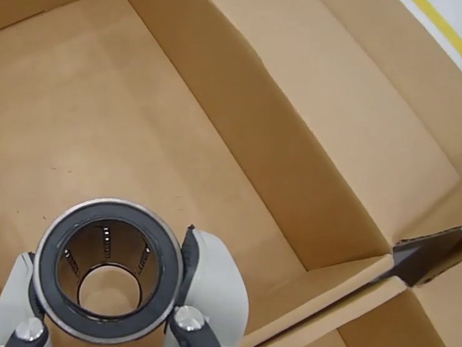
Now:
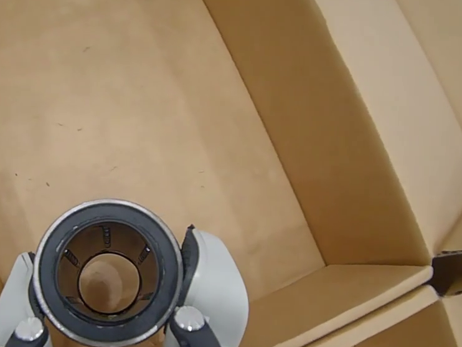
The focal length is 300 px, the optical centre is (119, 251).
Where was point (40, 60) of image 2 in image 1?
[36, 120]
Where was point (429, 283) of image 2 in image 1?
[394, 272]
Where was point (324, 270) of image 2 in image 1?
[305, 274]
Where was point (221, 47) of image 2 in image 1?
[188, 93]
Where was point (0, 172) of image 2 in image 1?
[5, 213]
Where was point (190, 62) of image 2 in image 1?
[162, 108]
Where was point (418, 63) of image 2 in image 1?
[375, 83]
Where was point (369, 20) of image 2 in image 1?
[311, 53]
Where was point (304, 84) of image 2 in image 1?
[255, 113]
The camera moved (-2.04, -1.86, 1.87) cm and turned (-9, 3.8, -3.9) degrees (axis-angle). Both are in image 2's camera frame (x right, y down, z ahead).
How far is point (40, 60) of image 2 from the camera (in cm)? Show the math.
Same point in image 1: (36, 120)
Lens distortion: too large to triangulate
Depth ≈ 19.5 cm
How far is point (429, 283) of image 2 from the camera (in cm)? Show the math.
Same point in image 1: (394, 272)
Lens distortion: too large to triangulate
Depth ≈ 13.0 cm
